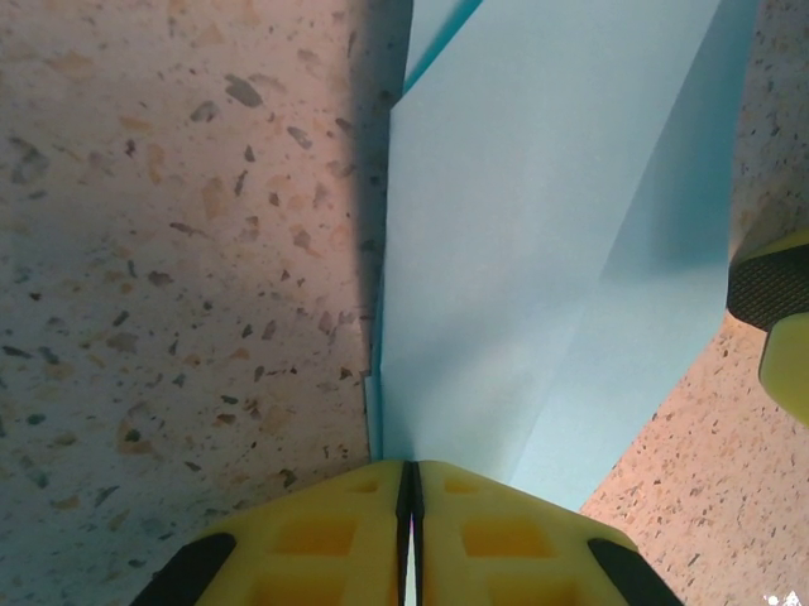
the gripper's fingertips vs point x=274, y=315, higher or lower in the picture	lower
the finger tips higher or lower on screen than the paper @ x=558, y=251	lower
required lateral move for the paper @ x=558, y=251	right
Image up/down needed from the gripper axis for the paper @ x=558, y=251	up
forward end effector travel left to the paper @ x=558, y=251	24 mm
